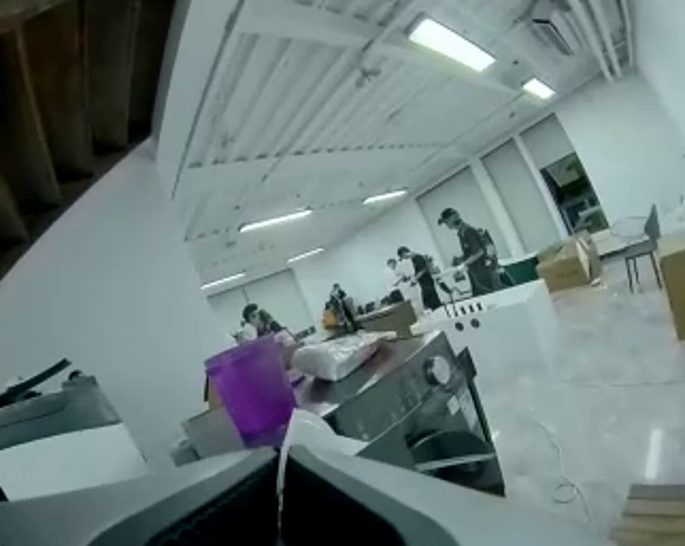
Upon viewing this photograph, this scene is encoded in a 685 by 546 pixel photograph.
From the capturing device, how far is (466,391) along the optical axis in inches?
29.70

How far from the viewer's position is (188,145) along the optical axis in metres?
1.983

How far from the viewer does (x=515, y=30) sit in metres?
2.475

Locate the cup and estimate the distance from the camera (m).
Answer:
[249,389], 0.566 m

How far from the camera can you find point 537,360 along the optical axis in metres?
2.746

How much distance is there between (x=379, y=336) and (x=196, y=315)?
1415 millimetres

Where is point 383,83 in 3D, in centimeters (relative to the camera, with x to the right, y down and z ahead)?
(41.9, -173.8, 277.8)

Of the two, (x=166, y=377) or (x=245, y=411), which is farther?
(x=166, y=377)

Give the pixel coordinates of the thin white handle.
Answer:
(283, 466)

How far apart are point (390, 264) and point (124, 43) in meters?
4.485

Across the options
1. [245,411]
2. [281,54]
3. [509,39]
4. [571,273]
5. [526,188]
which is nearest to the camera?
[245,411]

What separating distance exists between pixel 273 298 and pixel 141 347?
138.56 inches

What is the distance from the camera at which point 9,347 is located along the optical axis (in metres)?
1.065

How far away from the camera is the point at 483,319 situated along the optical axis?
308.5 centimetres

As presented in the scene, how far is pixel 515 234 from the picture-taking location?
16.186ft

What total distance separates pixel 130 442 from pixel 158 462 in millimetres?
1292

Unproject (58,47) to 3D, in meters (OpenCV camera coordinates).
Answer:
(-0.983, -0.855, 0.759)

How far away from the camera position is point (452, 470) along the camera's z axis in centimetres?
61.9
